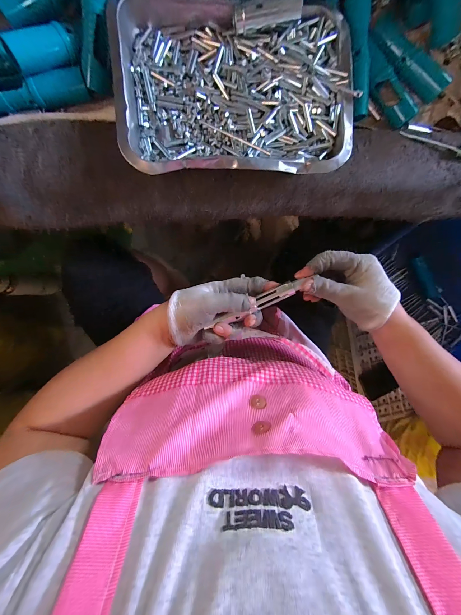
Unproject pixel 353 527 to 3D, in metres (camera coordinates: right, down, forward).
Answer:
(0.079, 0.142, 0.158)

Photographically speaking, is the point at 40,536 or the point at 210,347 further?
the point at 210,347

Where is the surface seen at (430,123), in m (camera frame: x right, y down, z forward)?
(0.272, -0.252, 0.314)

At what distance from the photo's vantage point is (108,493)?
172 mm

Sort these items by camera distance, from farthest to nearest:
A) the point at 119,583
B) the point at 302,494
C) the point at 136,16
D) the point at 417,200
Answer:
the point at 417,200
the point at 136,16
the point at 302,494
the point at 119,583

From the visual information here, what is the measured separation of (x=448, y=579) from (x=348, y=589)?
60 mm

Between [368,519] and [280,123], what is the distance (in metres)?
0.365

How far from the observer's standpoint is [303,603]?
0.128 m

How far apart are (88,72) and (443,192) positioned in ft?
1.522

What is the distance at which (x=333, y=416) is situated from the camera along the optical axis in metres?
0.225

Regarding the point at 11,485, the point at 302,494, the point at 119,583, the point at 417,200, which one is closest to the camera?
the point at 119,583

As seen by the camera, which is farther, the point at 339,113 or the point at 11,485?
the point at 339,113

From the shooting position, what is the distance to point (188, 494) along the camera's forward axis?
6.74 inches

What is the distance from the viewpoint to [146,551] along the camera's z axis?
0.147 metres

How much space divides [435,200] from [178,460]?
444 millimetres

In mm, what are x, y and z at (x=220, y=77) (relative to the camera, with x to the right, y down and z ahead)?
(-11, -257, 250)

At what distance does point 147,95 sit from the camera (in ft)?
0.801

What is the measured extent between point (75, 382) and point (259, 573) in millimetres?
251

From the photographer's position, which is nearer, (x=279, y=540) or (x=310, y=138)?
(x=279, y=540)

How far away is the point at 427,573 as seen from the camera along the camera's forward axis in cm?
14.4

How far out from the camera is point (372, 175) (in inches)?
11.77

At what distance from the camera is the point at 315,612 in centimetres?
12.6

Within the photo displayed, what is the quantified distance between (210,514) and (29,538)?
0.398 ft
